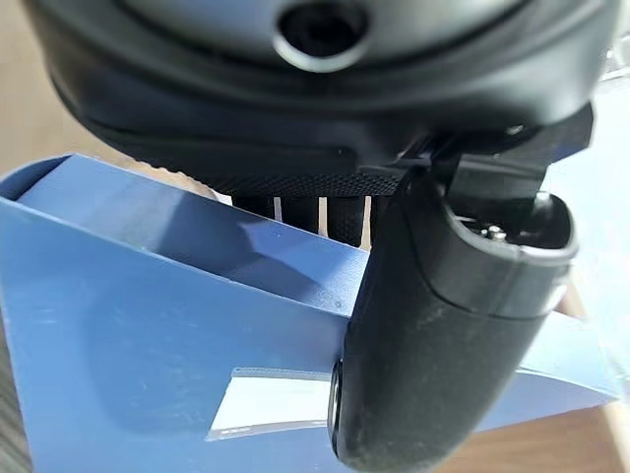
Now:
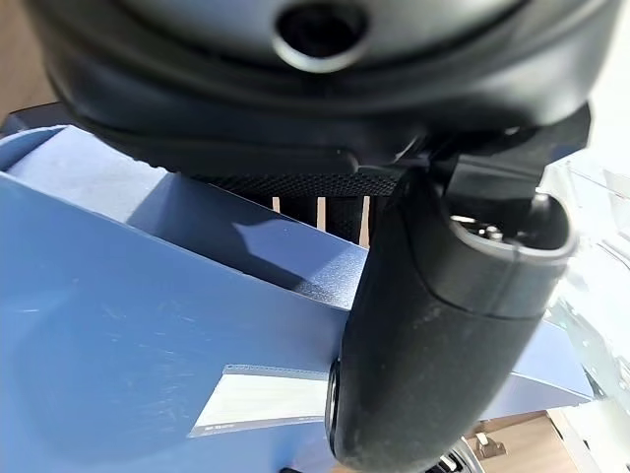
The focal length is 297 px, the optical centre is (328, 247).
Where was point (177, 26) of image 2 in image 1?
on the gripper
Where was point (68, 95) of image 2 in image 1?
on the gripper
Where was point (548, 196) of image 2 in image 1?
on the gripper
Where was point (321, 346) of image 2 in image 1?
moved
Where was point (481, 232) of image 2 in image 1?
on the gripper
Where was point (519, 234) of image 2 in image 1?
on the gripper
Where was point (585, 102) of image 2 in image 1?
on the gripper
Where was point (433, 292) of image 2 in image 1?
on the gripper
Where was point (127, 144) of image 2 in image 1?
on the gripper
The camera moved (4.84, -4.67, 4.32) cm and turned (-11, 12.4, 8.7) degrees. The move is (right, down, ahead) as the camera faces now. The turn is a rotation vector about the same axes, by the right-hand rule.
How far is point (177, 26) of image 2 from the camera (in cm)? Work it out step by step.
In image 1: it moves with the camera, so can't triangulate
Depth by eye ≈ 4.3 cm
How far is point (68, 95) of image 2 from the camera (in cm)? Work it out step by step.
In image 1: it moves with the camera, so can't triangulate
Depth by eye ≈ 5.1 cm
